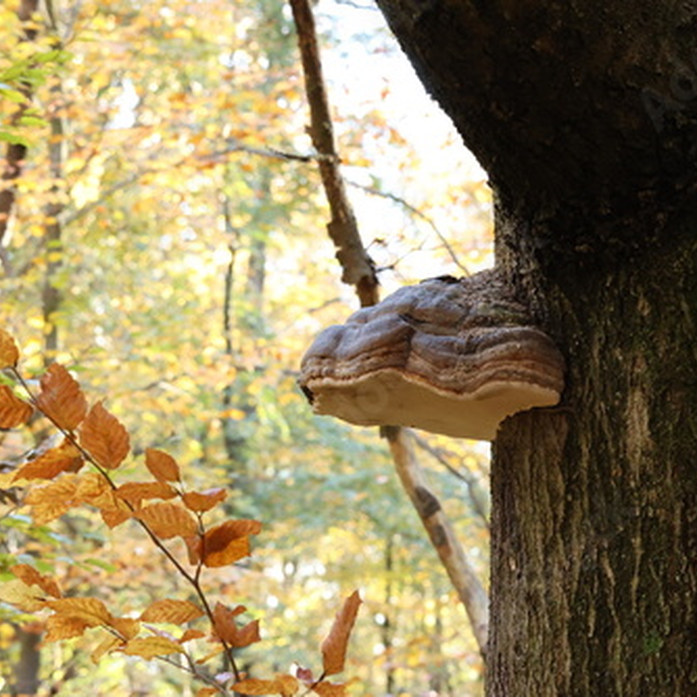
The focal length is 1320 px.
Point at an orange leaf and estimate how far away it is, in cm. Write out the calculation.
Location: (341, 635)
Edges: (328, 675), (355, 591)
Size in the image = sqrt((355 - 328)^2 + (675 - 591)^2) = 88 px
Physical size: about 7.4 cm
Distance = focal length * physical size / size in the image = 1320 * 7.4 / 88 = 111.0 cm
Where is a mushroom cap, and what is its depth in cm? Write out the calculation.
Location: (435, 362)
Edges: (301, 370), (560, 353)
Size in the image = sqrt((560 - 301)^2 + (370 - 353)^2) = 260 px
Physical size: about 20.9 cm
Distance = focal length * physical size / size in the image = 1320 * 20.9 / 260 = 106.1 cm
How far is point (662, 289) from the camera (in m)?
1.013
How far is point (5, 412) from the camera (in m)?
1.065
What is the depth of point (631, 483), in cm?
100.5
